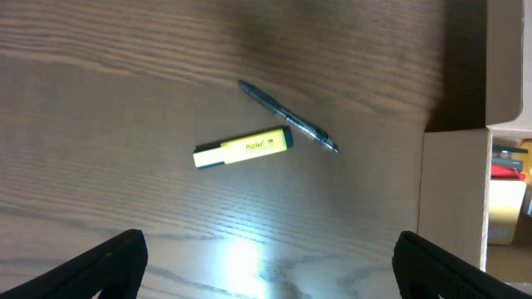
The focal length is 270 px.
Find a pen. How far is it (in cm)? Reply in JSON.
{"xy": [259, 95], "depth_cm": 31.8}
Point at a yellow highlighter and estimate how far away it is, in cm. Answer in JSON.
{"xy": [268, 142], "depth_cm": 31.5}
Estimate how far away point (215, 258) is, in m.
0.335
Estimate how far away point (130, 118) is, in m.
0.328
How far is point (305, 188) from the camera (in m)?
0.331
